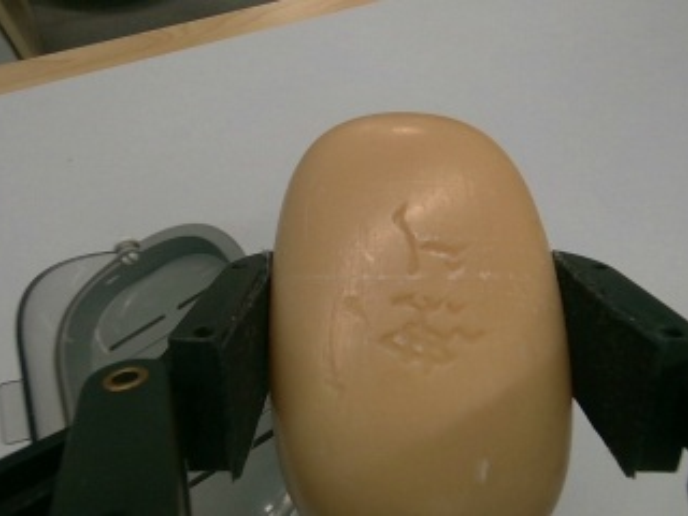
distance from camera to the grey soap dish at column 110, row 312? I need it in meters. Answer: 0.195
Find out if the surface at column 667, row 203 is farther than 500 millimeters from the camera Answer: no
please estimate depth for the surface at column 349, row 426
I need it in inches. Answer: 2.9
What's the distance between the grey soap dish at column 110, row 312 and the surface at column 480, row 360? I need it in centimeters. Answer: 16.8
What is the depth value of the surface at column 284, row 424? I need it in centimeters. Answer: 8.1
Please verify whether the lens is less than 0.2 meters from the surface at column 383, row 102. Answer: no
